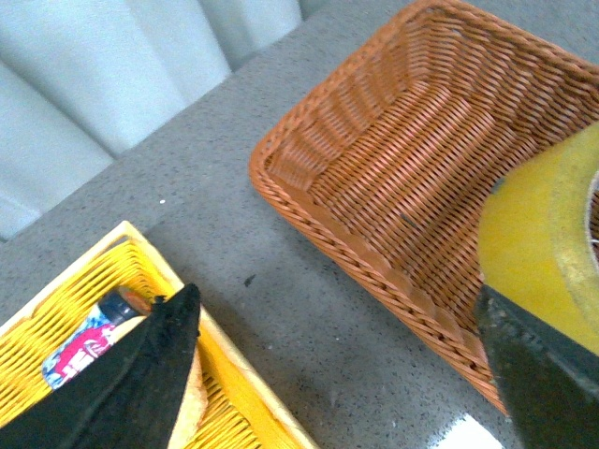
Operator: 28 inches: is the spot at pixel x=393, y=42 farther than that from the camera? (yes/no)
Robot: No.
Operator: Kindly provide the distance between the spot at pixel x=339, y=385 and the spot at pixel x=393, y=42. Give it in inches.
Robot: 11.7 inches or so.
Operator: Find out if the spot at pixel x=145, y=139 is farther than 9 inches from the camera
(yes/no)
Robot: Yes.
Operator: The spot at pixel x=542, y=323 is how far from the camera in inches?
Robot: It's 3.3 inches away.
Operator: How far is the spot at pixel x=406, y=417 from me, looking through this camera in inches?
Robot: Its depth is about 10.5 inches.
Operator: How far from the camera would you say the spot at pixel x=522, y=356 is in inches?
Robot: It's 3.2 inches away.
Operator: If you measured straight from the spot at pixel x=145, y=139 to the spot at pixel x=406, y=417 with a ruler, what would you get in inches?
Robot: I'd say 14.6 inches.
Operator: What's the distance to the spot at pixel x=407, y=265 from the camera position in inches?
Robot: It's about 11.8 inches away.
